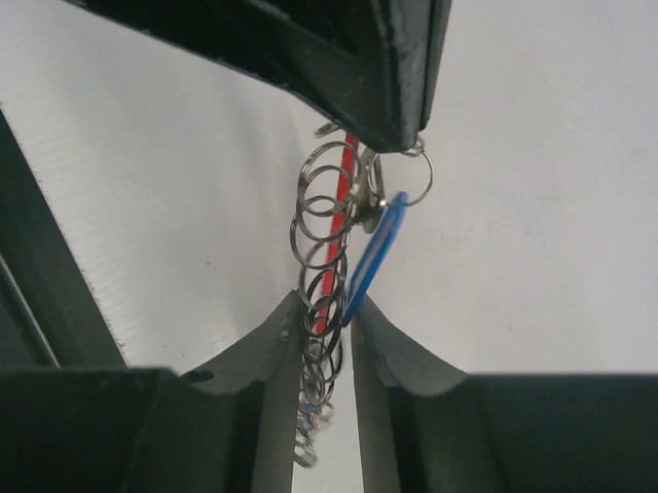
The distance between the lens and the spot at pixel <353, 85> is 7.6 cm.
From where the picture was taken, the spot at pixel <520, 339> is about 32.3 cm away.
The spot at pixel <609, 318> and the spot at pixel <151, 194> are 38.3 cm apart.
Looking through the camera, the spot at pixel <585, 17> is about 32.7 cm away.
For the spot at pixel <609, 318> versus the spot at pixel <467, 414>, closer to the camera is the spot at pixel <467, 414>.
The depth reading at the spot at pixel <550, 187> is 32.5 cm.
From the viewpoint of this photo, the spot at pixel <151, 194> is 23.2 cm away.
